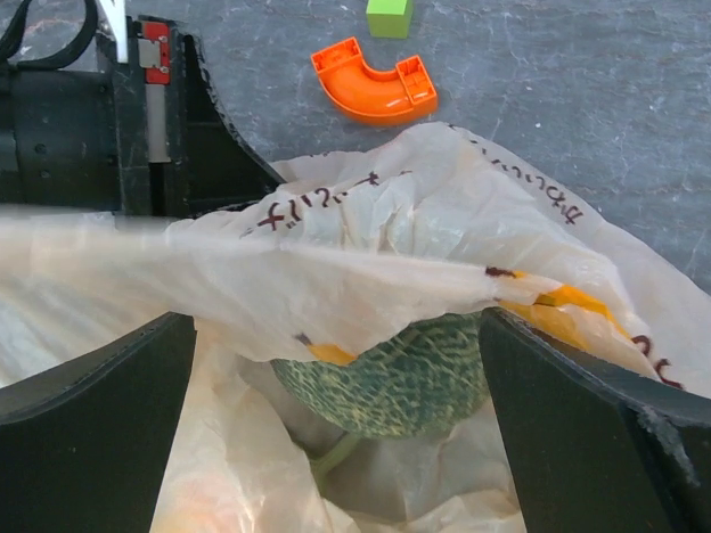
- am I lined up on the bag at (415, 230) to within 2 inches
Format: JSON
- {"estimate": true}
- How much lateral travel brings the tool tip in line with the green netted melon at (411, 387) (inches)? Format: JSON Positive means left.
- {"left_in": -1.0}
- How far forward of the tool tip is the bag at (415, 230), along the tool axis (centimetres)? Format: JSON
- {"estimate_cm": 1.4}
